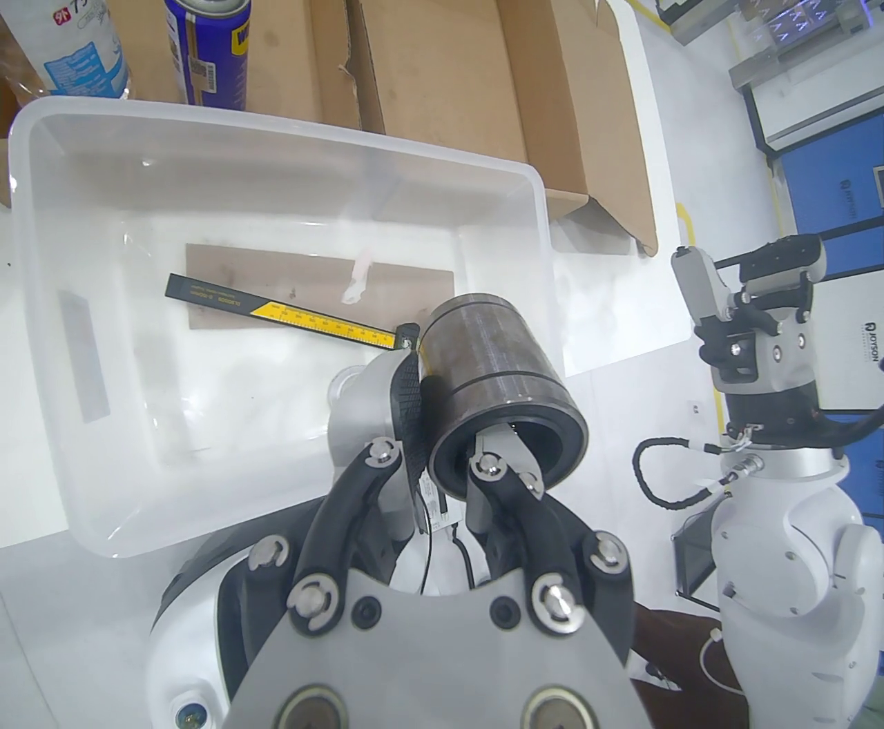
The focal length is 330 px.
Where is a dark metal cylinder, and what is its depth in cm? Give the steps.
Position in the image: (494, 371)
Edge pixels: (421, 403), (562, 382)
Span in the image = sqrt((562 - 421)^2 + (403 - 382)^2) = 143 px
Real span ≈ 5.0 cm
Depth = focal length * real span / span in the image = 330 * 5.0 / 143 = 11.5 cm
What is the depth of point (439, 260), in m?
0.32
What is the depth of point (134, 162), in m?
0.16
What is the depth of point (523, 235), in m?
0.27
